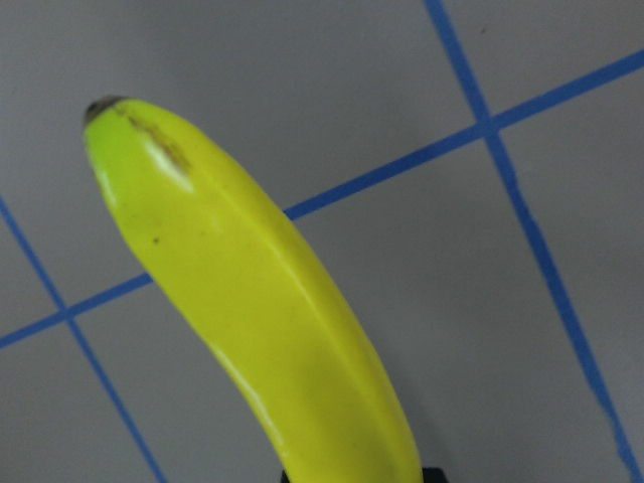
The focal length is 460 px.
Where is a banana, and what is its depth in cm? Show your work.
Location: (219, 249)
Opposite edges: (197, 333), (313, 253)
Span in pixels = sqrt((313 - 197)^2 + (333 - 253)^2) = 141 px
Actual span ≈ 3.9 cm
Depth = focal length * actual span / span in pixels = 460 * 3.9 / 141 = 12.7 cm
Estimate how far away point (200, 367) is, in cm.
40.5
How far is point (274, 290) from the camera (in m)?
0.119
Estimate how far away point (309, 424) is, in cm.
12.4
